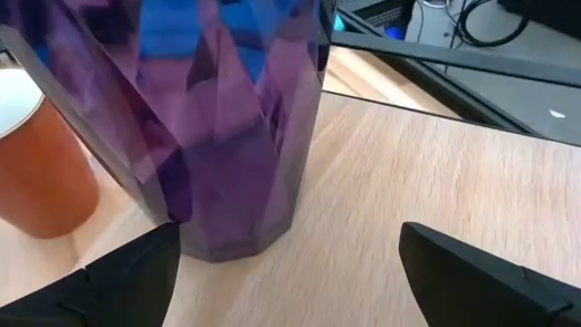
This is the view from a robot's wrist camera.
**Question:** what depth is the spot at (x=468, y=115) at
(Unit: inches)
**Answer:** 14.9

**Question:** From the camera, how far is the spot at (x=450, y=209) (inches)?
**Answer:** 5.7

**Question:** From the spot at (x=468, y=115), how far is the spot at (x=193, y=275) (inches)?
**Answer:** 13.4

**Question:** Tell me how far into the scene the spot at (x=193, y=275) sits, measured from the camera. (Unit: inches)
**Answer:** 5.1

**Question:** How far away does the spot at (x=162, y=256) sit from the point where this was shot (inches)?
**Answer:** 3.4

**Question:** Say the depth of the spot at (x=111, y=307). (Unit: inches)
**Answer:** 2.5

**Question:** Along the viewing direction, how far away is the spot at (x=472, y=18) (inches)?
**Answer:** 81.5

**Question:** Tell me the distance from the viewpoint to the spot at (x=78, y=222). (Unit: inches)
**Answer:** 11.9

